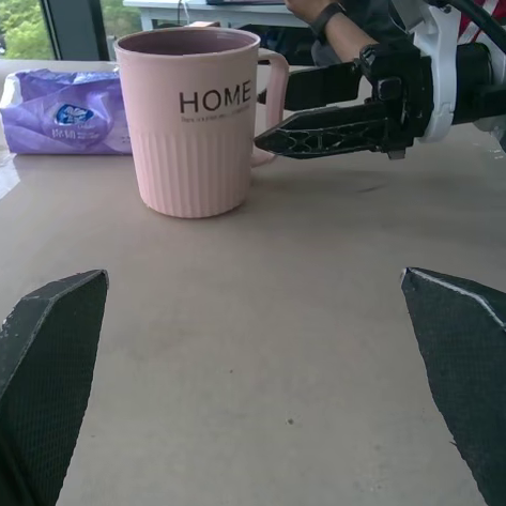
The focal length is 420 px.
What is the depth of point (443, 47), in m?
0.226
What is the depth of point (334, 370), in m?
0.184
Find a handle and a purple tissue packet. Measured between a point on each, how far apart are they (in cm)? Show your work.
Handle: pixel (273, 111), depth ≈ 28.4 cm
Purple tissue packet: pixel (54, 112), depth ≈ 33.3 cm
Gap across the image ≈ 16.8 cm
Depth gap = 33.3 − 28.4 = 4.9 cm
Total distance = √(gap across the image² + depth gap²) = √(16.8² + 4.9²) = 17.5 cm
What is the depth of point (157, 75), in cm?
22.4
